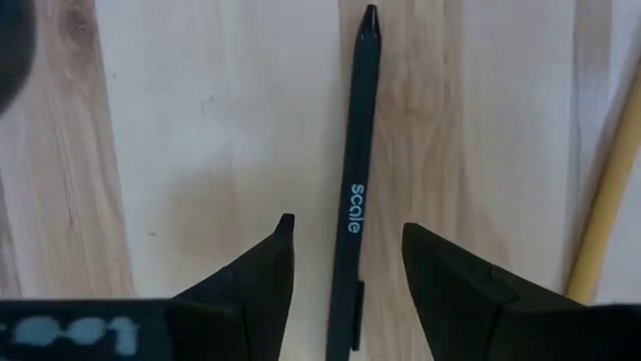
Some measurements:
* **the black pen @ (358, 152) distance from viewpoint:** 12.1 centimeters
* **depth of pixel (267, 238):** 9.3 centimeters
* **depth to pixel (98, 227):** 12.4 centimeters
